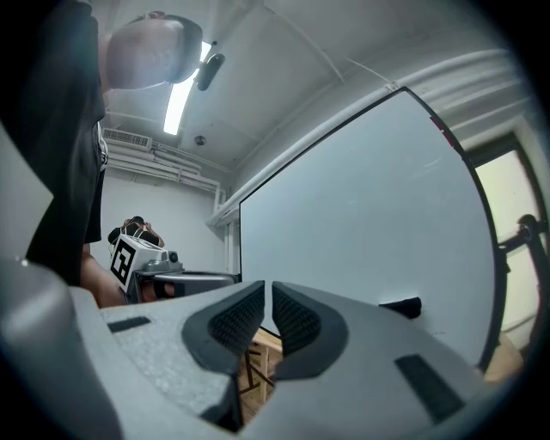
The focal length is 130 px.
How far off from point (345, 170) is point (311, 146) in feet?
0.790

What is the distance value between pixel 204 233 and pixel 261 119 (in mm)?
2407

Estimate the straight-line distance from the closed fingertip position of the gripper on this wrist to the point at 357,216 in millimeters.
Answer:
420

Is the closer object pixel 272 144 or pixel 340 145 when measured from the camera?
pixel 340 145

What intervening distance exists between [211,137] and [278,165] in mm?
1804

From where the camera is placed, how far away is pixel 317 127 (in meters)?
0.819

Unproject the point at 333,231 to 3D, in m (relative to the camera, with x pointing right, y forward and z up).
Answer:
(0.232, 0.456, -0.046)

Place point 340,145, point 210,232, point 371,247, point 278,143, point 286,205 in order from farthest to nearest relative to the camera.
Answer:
1. point 210,232
2. point 278,143
3. point 286,205
4. point 340,145
5. point 371,247

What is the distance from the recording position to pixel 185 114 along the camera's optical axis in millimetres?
1528

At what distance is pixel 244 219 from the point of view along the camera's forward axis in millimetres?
1031

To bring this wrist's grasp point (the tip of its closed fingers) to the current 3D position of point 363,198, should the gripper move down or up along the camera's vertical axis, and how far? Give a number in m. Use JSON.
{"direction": "up", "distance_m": 0.122}

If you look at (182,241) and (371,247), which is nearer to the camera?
(371,247)

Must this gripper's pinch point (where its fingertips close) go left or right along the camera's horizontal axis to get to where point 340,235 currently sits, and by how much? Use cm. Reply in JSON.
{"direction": "right", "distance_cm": 25.6}

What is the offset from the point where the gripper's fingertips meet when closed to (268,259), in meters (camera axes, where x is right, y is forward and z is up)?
(-0.011, 0.621, -0.177)

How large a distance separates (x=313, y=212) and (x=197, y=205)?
2.700 m

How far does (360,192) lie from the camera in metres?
0.392

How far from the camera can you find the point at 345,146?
44.3cm

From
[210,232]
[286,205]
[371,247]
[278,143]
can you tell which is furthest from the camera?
[210,232]

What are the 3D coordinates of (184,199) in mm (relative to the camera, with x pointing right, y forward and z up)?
(-1819, 2392, 406)

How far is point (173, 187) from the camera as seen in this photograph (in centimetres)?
227.6

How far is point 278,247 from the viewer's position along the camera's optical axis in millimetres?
681

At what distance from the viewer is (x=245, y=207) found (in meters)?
1.041

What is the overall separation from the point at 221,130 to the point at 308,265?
251.5 cm

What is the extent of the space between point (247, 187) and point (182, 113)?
124.7 centimetres

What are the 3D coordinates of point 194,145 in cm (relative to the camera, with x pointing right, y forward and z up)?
(-151.4, 213.1, 144.9)

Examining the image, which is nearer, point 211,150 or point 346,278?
point 346,278

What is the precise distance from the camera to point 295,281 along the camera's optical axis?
0.562 meters
